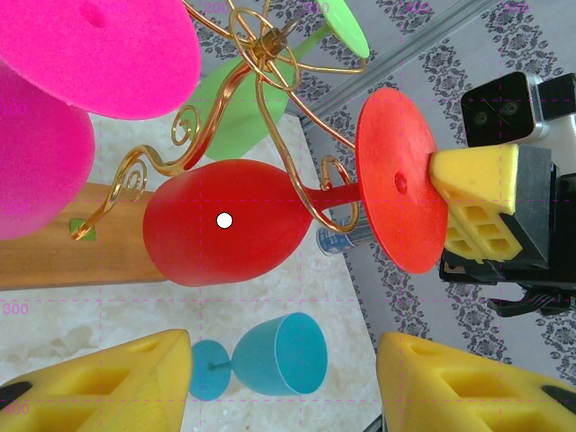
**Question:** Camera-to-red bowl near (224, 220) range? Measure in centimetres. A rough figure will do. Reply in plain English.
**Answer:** Roughly 19 cm from the viewpoint.

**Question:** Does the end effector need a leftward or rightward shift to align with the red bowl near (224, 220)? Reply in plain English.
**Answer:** Left for the red bowl near (224, 220).

